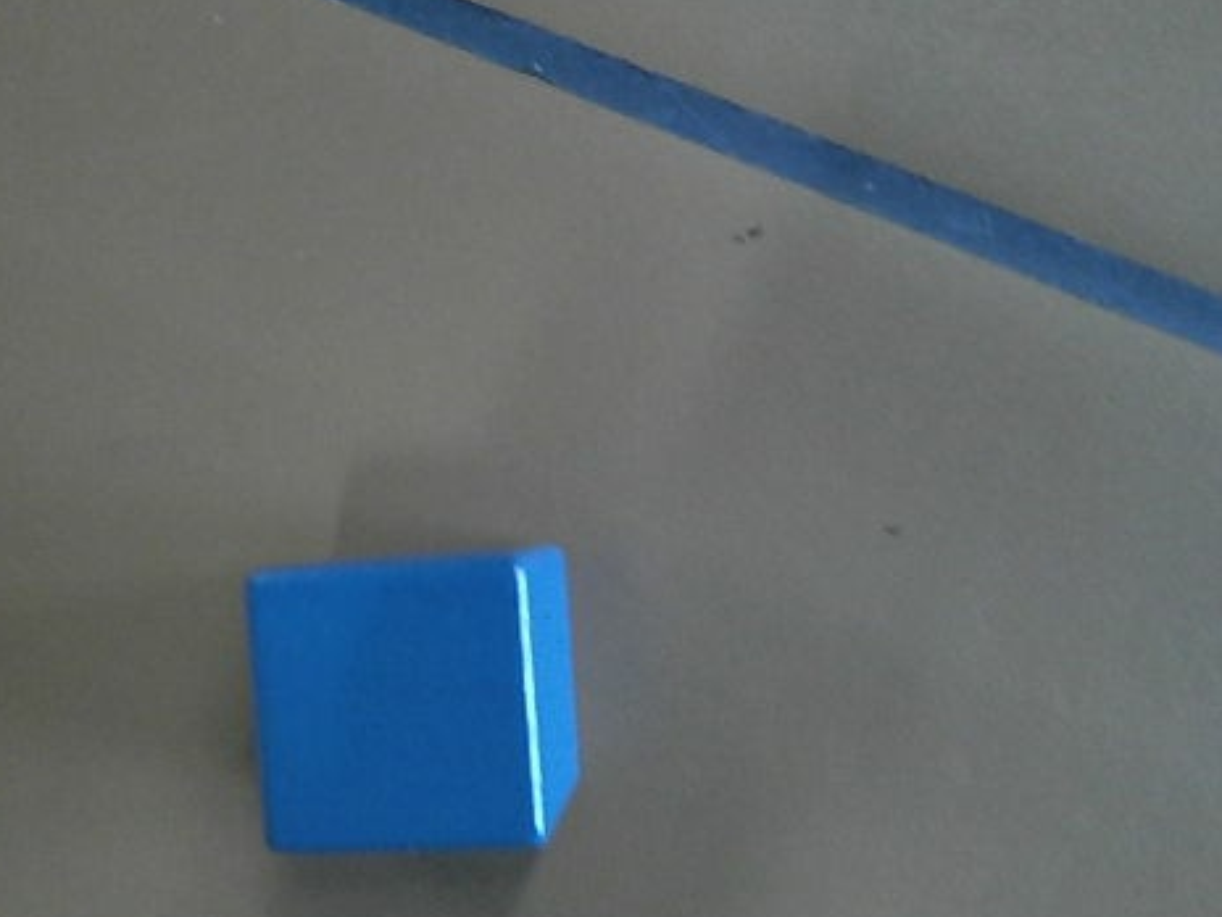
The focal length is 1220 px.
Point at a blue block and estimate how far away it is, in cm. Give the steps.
Location: (412, 681)
Edges: (404, 561), (425, 847)
Size in pixels = √((425 − 404)² + (847 − 561)²) = 287 px
True size ≈ 4.9 cm
Distance = focal length × true size / size in pixels = 1220 × 4.9 / 287 = 20.8 cm
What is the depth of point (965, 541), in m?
0.242
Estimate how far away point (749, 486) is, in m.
0.247
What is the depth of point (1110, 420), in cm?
23.7
